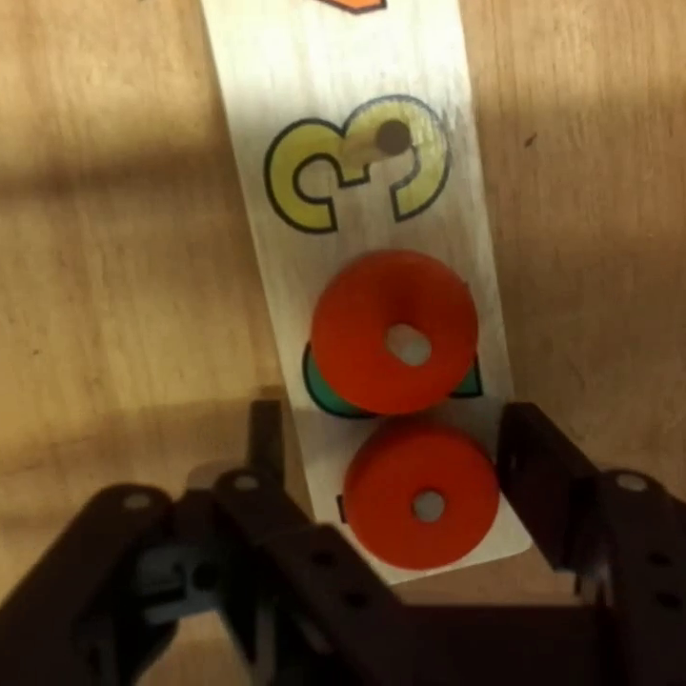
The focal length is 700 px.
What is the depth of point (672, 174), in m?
0.172
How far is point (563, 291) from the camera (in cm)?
17.7
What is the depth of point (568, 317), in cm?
17.8
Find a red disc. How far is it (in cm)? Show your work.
Pixel: (417, 537)
Endpoints: (367, 441), (474, 548)
Size in the image = sqrt((474 - 367)^2 + (548 - 441)^2) = 151 px
Physical size: about 3.5 cm
Distance from the camera = focal length * physical size / size in the image = 700 * 3.5 / 151 = 16.2 cm
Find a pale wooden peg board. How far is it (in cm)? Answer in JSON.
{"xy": [341, 56], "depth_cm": 15.7}
